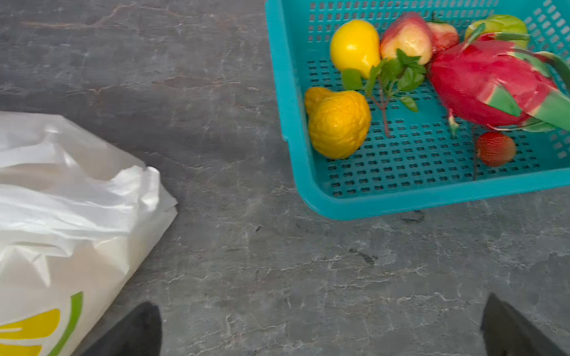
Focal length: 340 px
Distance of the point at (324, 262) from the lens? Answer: 33.0cm
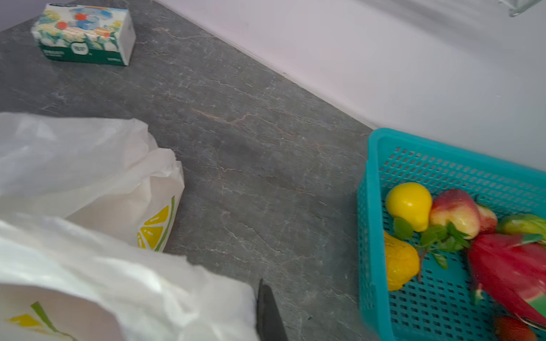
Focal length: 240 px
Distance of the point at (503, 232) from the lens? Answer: 38.1cm
